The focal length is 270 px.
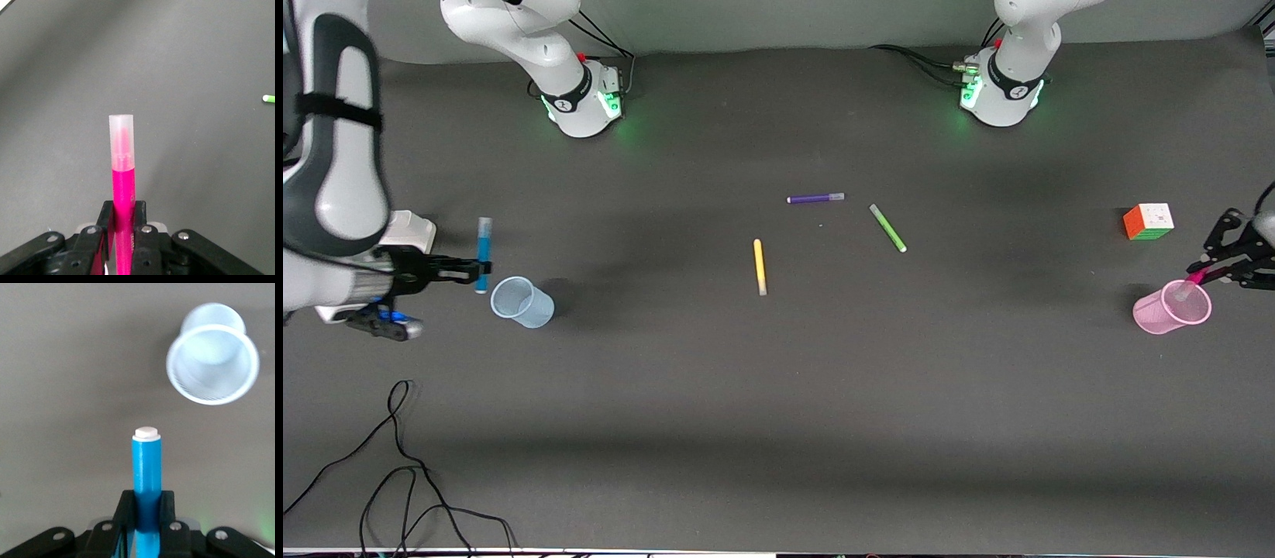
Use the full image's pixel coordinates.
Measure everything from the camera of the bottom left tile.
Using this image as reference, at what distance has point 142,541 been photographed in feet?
0.51

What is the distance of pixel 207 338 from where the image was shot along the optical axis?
34.1cm

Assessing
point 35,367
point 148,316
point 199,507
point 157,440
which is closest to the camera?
point 157,440

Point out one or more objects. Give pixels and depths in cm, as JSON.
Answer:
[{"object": "blue marker", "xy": [145, 466], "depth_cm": 14.4}]

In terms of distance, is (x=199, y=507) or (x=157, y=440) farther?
(x=199, y=507)

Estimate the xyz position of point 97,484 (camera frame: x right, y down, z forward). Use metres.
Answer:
(-0.085, 0.135, 0.586)

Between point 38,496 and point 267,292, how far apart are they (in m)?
0.62

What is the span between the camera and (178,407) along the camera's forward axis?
42.6cm

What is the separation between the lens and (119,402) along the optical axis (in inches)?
17.46

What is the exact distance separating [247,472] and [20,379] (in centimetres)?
42.3

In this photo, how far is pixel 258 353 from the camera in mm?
346

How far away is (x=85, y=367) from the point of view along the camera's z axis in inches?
16.44

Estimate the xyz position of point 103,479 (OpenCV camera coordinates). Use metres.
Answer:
(-0.070, 0.122, 0.573)

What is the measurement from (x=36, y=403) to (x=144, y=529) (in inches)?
15.22

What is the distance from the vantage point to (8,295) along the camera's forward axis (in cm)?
37.5

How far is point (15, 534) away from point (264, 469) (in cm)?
69.9

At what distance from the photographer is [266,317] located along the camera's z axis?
1.041ft

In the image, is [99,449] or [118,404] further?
[99,449]
